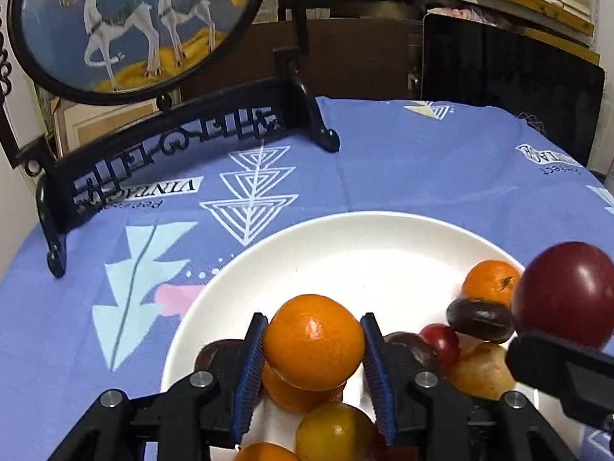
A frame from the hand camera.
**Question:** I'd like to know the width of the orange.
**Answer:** 3.5 cm

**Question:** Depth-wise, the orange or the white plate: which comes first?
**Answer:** The orange

